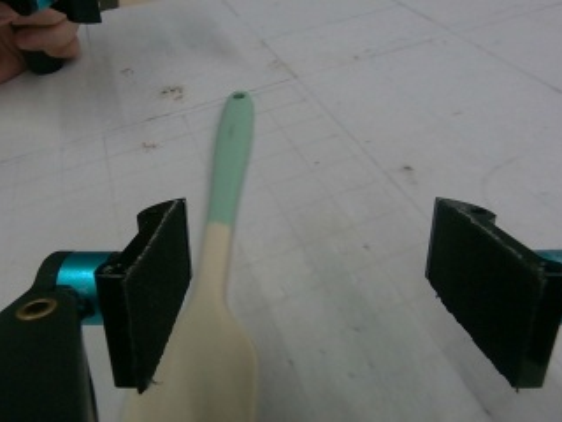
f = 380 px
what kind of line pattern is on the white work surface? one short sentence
It has a faint grid of thin lines.
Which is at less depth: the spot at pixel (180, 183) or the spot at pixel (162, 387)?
spot at pixel (162, 387)
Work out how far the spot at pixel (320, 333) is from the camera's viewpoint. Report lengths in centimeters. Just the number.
13.5
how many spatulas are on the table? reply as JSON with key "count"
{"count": 1}
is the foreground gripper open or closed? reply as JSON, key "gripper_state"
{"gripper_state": "open"}
